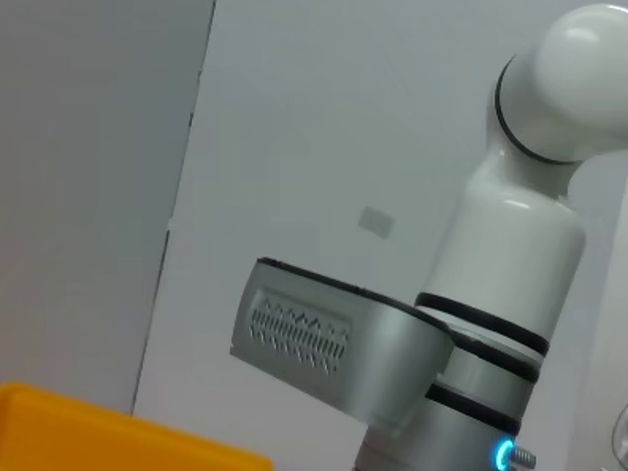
Operator: What's the extra depth of pixel <616, 348> beyond pixel <102, 305>?
[1] 823 mm [2] 1669 mm
Robot: [2]
Operator: Please report the distance between the lens and pixel <622, 462>.
[1] 3932 mm [2] 1977 mm
Robot: [2]
Operator: Work out how far pixel <473, 108> is from pixel <265, 83>.
[1] 196 mm [2] 624 mm [3] 288 mm [4] 424 mm
Robot: [1]
Operator: How far away from the viewer does pixel <89, 436> sit?
[1] 612 mm [2] 1005 mm [3] 373 mm
Robot: [1]
Operator: How far apart, point to point, are pixel <616, 348> and pixel <276, 422>?
[1] 959 mm [2] 1777 mm
Robot: [2]
Operator: Guess how far pixel <473, 108> is from the lens.
[1] 504 mm [2] 871 mm
Robot: [2]
